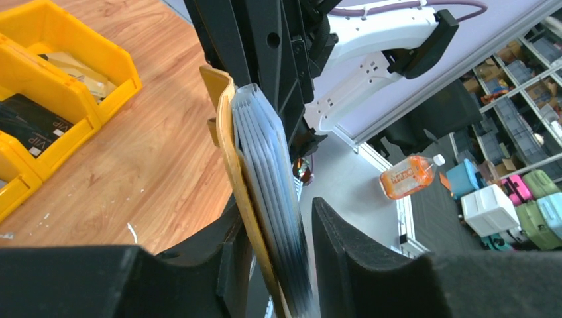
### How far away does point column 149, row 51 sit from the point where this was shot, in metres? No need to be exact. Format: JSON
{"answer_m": 0.63}

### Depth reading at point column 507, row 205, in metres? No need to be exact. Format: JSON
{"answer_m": 3.34}

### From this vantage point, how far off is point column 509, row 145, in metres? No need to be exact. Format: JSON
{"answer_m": 4.33}

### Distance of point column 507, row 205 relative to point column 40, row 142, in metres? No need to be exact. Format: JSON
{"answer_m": 4.21}

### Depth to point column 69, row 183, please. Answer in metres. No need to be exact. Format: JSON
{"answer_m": 0.41}

